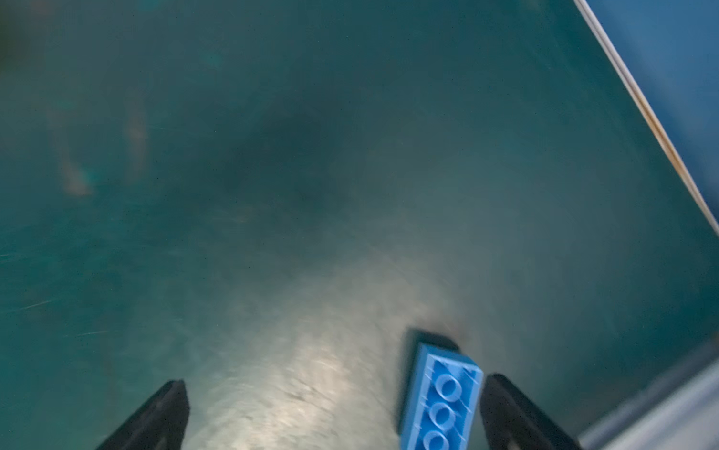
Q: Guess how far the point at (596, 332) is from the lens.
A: 0.242 m.
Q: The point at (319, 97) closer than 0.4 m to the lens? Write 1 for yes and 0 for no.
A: 1
